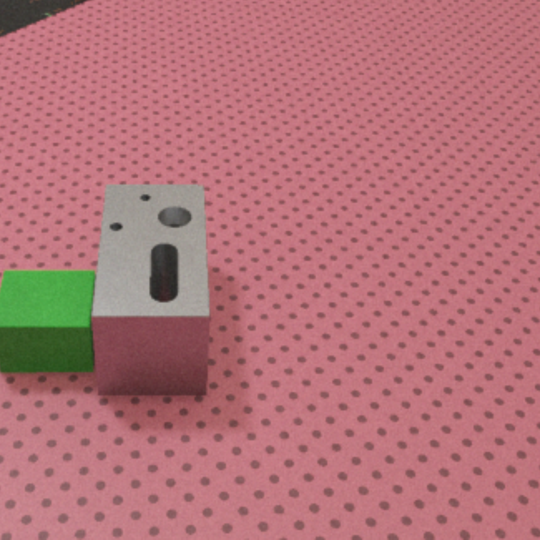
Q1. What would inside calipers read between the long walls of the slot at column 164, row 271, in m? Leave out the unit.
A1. 0.02

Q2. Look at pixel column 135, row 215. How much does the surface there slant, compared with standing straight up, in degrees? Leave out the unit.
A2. 90

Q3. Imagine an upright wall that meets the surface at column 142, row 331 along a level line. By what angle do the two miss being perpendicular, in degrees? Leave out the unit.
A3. 90

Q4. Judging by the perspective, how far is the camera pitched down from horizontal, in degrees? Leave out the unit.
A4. 42

